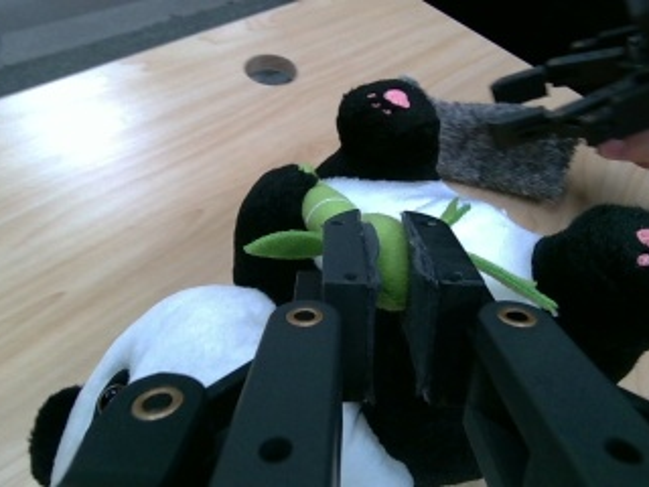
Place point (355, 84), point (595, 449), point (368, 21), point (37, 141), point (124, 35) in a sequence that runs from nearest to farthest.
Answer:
point (595, 449) < point (37, 141) < point (355, 84) < point (368, 21) < point (124, 35)

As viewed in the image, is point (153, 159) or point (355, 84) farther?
point (355, 84)

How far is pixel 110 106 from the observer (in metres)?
0.36

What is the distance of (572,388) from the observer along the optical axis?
2.23 inches

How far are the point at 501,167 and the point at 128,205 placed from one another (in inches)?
10.92

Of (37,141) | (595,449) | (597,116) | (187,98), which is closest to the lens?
(595,449)

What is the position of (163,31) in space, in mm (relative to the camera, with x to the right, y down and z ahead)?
(-567, -748, 1554)

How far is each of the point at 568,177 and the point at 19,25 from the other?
5.634ft

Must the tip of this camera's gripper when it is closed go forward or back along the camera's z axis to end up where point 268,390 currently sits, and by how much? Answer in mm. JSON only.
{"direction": "back", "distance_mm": 54}

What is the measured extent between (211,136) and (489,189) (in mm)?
229

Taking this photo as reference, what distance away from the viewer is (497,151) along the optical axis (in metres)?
0.33

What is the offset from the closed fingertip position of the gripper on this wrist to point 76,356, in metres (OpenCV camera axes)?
(-0.149, 0.055, 0.129)

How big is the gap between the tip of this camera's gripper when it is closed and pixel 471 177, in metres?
0.27

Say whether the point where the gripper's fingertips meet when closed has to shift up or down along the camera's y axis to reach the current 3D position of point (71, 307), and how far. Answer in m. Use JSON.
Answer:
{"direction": "down", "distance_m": 0.030}

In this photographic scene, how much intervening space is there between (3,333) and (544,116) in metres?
0.35

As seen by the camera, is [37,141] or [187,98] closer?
[37,141]

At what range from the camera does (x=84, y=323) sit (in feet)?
0.83

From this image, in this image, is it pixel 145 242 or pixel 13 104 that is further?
pixel 13 104

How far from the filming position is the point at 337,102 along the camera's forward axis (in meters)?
0.40

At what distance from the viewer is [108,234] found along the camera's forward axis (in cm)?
28.8

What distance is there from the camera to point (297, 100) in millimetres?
391

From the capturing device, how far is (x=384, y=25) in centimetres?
48.8

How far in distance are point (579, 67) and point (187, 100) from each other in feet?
1.01

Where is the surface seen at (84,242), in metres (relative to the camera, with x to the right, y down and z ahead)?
(-0.153, -0.001, 0.282)

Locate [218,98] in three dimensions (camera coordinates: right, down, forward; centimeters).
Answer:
(-9.1, -12.5, 38.0)

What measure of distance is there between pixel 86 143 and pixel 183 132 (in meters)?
0.07

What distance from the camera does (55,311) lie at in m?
0.25
